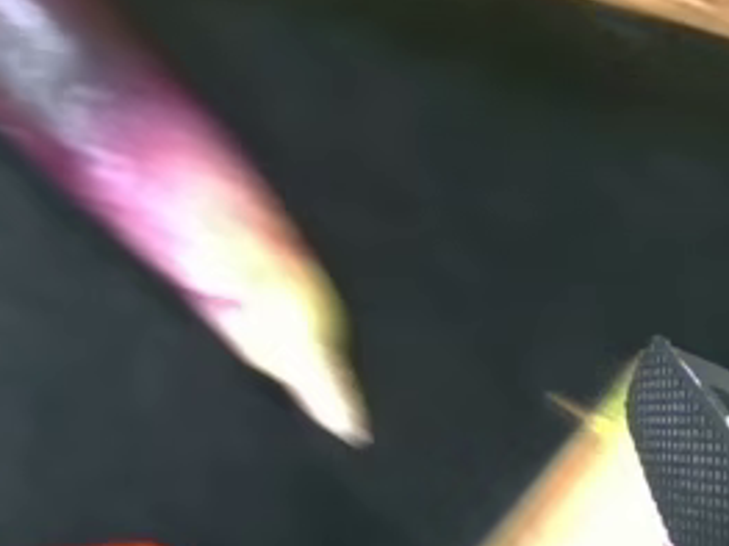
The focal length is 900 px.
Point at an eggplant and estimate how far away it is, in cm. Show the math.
Position in the image: (4, 20)
Opposite edges: (90, 210), (193, 98)
Span in the image = sqrt((193 - 90)^2 + (210 - 98)^2) = 152 px
True span ≈ 3.5 cm
Distance from the camera = focal length * true span / span in the image = 900 * 3.5 / 152 = 20.7 cm
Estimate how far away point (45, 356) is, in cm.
23.2
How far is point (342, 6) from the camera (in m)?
0.23
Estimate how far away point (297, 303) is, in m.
0.21
